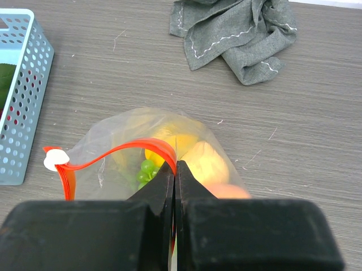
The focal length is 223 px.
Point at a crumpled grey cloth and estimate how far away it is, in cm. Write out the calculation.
Location: (237, 34)
Endpoints: (184, 42), (293, 42)
Apparent size = 293 - 184 = 109 px
Actual size: about 20.8 cm
Distance from the camera = focal length * actual size / apparent size = 223 * 20.8 / 109 = 42.6 cm
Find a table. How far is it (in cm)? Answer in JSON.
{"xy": [317, 141], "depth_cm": 37.6}
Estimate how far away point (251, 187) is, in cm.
35.2
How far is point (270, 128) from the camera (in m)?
0.384
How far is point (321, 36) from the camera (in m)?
0.448
